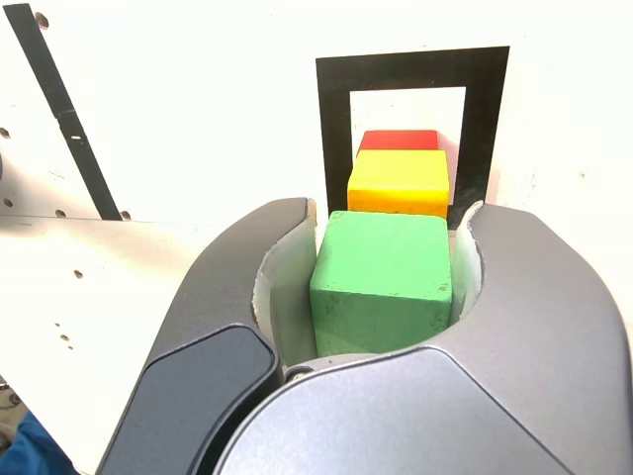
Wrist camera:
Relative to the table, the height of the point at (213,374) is 186mm.
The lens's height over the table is 224mm.
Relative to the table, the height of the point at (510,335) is 174mm.
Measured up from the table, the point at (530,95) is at 0mm.
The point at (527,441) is 191mm above the table.
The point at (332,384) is 188mm above the table.
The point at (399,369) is 184mm above the table.
